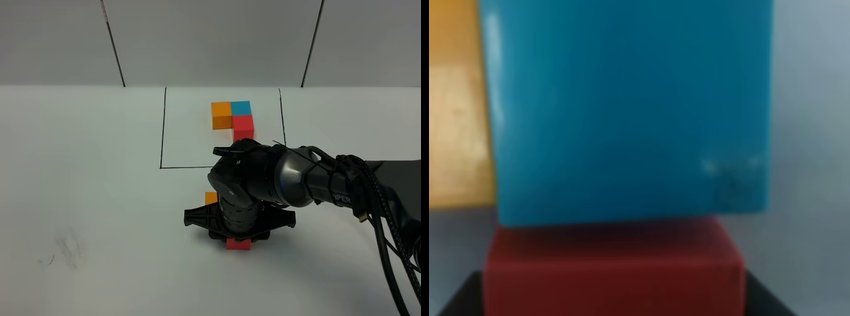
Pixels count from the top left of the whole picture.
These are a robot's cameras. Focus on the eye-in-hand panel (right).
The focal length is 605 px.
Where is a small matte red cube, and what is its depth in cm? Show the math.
Pixel: (612, 298)
Edge pixels: (484, 300), (743, 300)
Span in the image = 743 − 484 = 259 px
Real span ≈ 4.4 cm
Distance = focal length × real span / span in the image = 605 × 4.4 / 259 = 10.3 cm
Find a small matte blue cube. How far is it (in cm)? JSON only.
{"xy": [626, 73], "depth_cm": 9.3}
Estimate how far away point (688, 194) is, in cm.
9.6
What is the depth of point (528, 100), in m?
0.094
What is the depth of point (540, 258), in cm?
10.2
